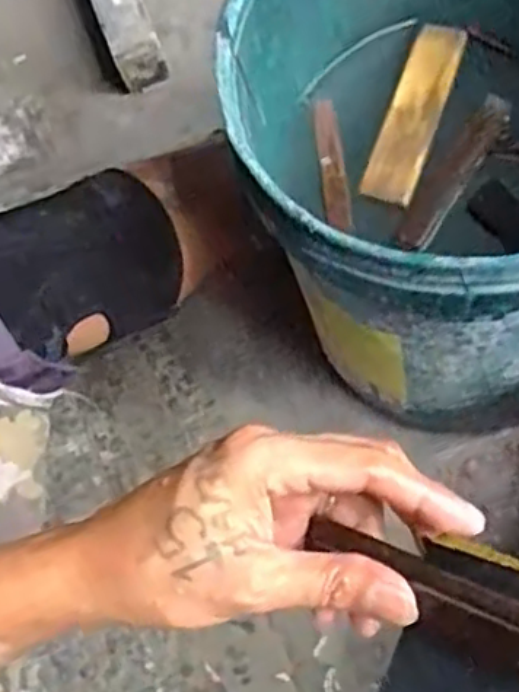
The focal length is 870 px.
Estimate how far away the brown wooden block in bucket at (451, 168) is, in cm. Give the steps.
Edge pixels: (503, 100), (401, 249)
Real span ~ 12.8 cm
Span in pixels = sqrt((503 - 401)**2 + (249 - 100)**2) = 181 px
Distance = focal length * real span / span in pixels = 870 * 12.8 / 181 = 61.5 cm
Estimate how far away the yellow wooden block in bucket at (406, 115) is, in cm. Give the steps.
Edge pixels: (448, 26), (380, 203)
Real span ~ 13.7 cm
Span in pixels = sqrt((448 - 380)**2 + (203 - 26)**2) = 190 px
Distance = focal length * real span / span in pixels = 870 * 13.7 / 190 = 62.7 cm
